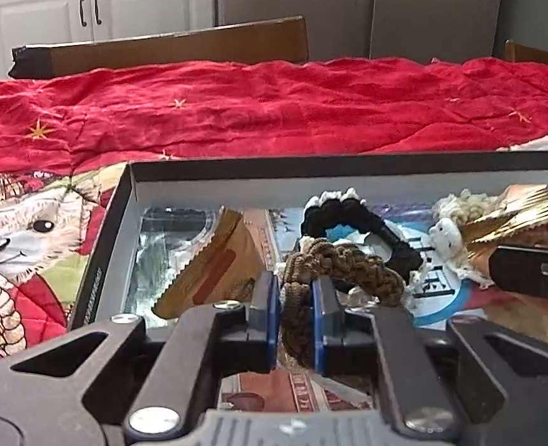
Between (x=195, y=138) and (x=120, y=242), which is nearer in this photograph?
(x=120, y=242)

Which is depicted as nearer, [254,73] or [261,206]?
[261,206]

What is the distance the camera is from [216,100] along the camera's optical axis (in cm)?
43.6

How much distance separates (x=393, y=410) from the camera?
0.065m

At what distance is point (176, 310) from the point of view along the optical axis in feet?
0.678

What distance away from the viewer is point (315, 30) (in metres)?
1.291

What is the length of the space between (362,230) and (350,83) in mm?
283

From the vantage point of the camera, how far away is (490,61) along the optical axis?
567 millimetres

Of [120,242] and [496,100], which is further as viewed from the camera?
[496,100]

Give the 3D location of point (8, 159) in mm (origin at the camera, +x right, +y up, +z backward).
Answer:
(-222, 47, -346)

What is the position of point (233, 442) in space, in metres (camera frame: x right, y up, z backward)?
(-0.006, -0.029, -0.058)

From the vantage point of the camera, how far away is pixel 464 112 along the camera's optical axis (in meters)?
0.437

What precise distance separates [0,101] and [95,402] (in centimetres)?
45.5

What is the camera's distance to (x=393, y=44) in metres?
1.341

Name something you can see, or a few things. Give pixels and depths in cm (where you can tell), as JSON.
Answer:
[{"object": "red teddy-bear quilt", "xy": [236, 111], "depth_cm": 40.9}, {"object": "braided cord", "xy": [338, 269]}]

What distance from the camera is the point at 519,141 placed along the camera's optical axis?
0.388 m

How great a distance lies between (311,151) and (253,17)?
3.394 ft

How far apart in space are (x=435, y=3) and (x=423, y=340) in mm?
1455
